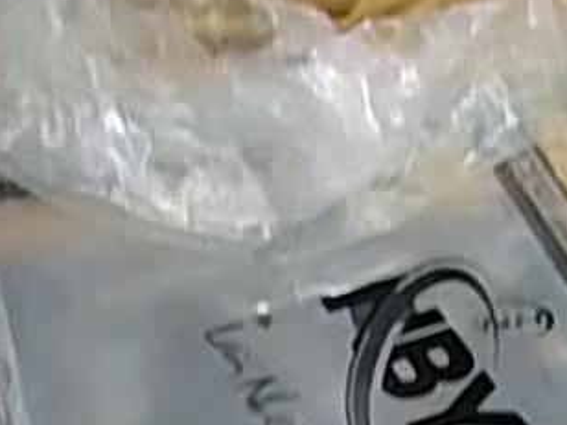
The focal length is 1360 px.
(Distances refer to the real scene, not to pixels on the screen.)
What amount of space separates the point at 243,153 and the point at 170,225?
94 mm

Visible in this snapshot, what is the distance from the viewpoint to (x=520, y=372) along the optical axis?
1009mm

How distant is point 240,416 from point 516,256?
27.9 cm

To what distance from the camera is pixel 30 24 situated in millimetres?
1188

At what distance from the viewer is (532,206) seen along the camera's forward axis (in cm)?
110.6

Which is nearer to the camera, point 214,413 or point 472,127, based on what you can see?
point 214,413

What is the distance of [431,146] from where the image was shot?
3.701 feet

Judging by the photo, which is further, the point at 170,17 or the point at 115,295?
the point at 170,17

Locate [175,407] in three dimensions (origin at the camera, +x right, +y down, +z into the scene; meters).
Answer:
(-0.075, 0.137, 0.950)

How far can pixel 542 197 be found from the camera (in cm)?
110.3

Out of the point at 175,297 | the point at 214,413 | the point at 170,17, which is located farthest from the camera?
the point at 170,17

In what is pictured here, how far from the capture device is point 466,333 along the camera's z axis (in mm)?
1030

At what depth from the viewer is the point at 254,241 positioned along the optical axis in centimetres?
105.7

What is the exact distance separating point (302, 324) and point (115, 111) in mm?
217

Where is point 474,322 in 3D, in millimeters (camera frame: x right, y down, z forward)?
(146, 85, 1038)

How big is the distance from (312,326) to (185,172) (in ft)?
0.52

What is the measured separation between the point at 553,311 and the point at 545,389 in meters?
0.07

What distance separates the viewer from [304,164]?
1047 mm

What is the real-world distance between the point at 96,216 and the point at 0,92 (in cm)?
11.6

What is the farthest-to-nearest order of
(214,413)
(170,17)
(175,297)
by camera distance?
(170,17) → (175,297) → (214,413)

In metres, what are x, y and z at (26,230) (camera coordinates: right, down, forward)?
(-0.198, 0.014, 1.058)

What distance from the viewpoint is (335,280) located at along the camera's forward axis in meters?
1.06
